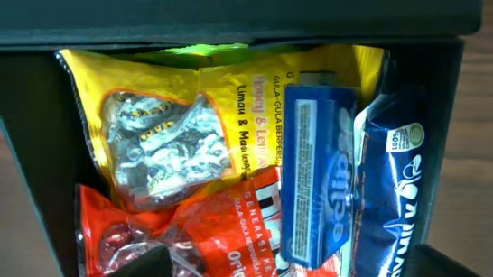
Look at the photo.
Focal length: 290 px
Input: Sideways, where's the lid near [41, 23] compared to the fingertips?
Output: 102 mm to the left.
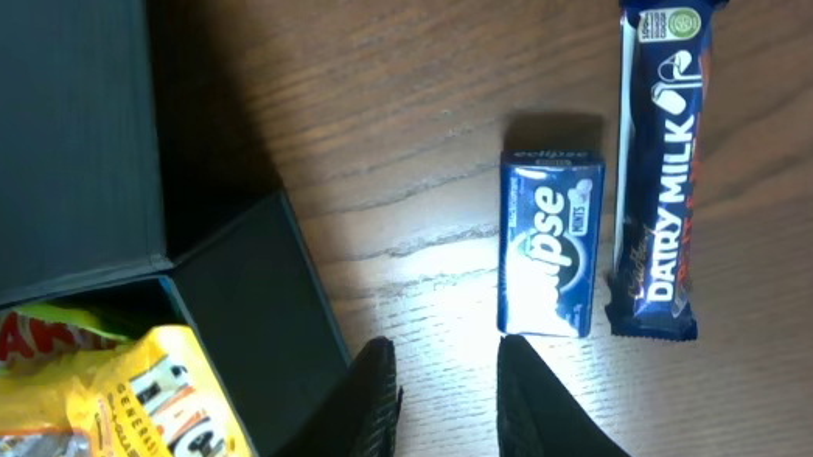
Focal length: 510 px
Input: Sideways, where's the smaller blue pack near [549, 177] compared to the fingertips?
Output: 40 mm to the right.
